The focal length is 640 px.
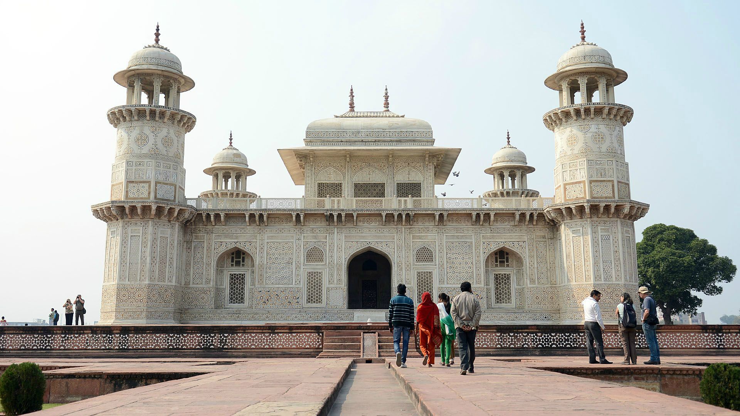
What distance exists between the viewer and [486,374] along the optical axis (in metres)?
8.45

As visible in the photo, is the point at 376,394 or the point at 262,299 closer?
the point at 376,394

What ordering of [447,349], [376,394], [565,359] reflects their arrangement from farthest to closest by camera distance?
[565,359] → [447,349] → [376,394]

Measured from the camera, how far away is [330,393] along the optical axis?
5.96 m

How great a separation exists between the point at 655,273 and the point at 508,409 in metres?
42.0

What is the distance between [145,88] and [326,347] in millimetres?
15016

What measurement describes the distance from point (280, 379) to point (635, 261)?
17696 millimetres

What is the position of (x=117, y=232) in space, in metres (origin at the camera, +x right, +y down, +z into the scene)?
(-8.74, 0.83, 22.09)

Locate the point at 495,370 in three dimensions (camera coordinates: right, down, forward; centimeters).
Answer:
(182, 236, 927)

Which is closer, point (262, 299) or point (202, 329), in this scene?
point (202, 329)

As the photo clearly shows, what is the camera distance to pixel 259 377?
26.2 ft

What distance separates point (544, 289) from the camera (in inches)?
930

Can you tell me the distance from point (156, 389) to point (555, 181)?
19321 mm

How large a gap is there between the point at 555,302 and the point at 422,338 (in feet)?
47.0

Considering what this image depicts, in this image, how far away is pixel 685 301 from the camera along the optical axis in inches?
1688

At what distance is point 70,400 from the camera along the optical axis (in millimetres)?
9172

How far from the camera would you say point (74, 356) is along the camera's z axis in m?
14.4

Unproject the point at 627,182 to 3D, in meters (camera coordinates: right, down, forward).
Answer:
(9.05, -0.89, 22.47)

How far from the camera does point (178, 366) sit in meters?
10.3

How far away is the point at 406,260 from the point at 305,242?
12.5 feet

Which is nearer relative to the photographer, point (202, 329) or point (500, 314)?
point (202, 329)

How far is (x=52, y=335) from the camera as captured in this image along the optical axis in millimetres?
14891

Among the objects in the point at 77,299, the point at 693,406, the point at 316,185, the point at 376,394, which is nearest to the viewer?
the point at 693,406
